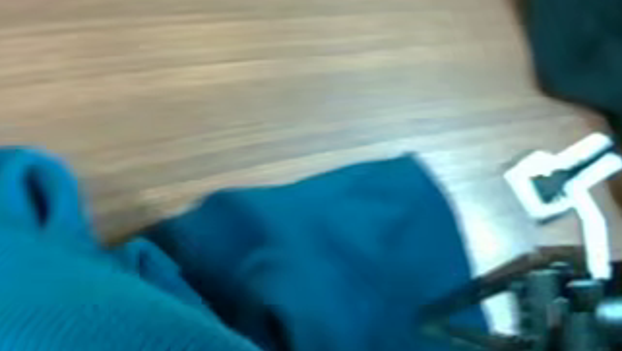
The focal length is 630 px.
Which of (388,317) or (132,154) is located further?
(388,317)

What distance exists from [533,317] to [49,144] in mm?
270

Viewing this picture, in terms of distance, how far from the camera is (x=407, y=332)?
0.390 metres

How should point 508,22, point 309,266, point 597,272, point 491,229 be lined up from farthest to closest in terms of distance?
1. point 508,22
2. point 491,229
3. point 309,266
4. point 597,272

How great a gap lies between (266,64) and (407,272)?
15.9cm

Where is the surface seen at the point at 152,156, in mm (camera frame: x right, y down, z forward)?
(-86, -10, 345)

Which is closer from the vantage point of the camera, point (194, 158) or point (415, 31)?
point (194, 158)

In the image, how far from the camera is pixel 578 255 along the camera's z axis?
34.5 centimetres

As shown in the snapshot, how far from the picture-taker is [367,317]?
377mm

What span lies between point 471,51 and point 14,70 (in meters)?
0.325

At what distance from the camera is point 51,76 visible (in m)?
0.330

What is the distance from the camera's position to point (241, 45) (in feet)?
1.282

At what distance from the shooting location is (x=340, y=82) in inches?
16.55

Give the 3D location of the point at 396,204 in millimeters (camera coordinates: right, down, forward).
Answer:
(56, 19, 411)

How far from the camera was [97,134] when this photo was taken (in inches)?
13.13

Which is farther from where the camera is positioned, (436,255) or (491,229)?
(491,229)

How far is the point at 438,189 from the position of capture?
432 millimetres

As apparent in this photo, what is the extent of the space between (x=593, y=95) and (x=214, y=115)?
1.085ft

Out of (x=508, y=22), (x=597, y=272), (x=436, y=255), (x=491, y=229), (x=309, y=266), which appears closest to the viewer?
(x=597, y=272)

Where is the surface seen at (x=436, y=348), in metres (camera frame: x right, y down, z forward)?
(0.081, 0.111, 0.396)

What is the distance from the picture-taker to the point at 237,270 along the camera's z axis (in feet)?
1.105

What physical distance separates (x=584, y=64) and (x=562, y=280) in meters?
0.263

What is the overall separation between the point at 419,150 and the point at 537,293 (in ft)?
0.467
